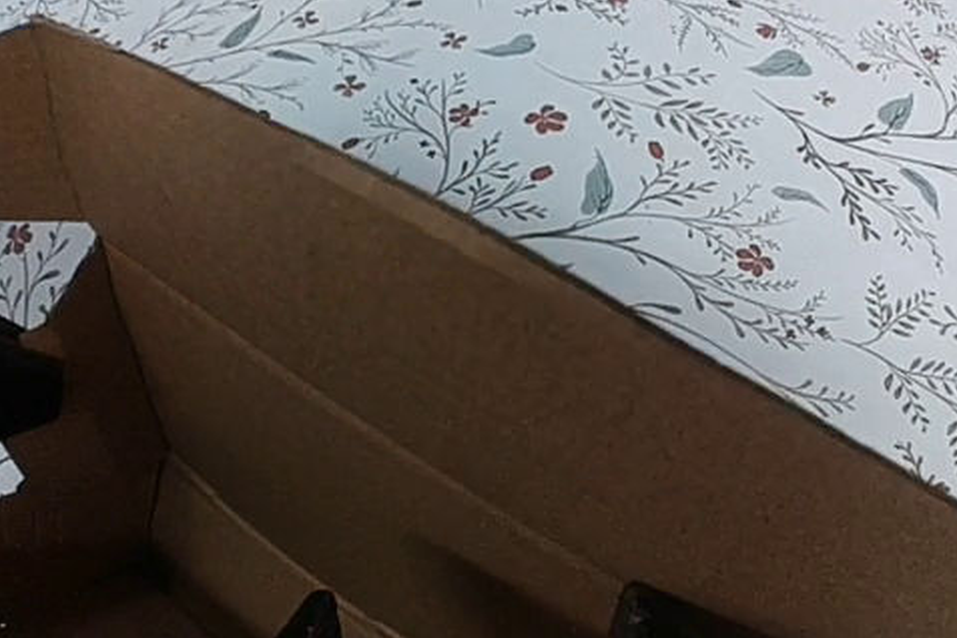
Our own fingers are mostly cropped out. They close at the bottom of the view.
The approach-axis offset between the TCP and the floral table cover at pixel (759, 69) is 24 centimeters.
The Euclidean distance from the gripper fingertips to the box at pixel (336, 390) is 4 centimeters.
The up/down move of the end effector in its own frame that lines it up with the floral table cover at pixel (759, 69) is 5 centimeters up.
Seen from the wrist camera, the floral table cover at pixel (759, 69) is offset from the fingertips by 14 centimeters to the right.
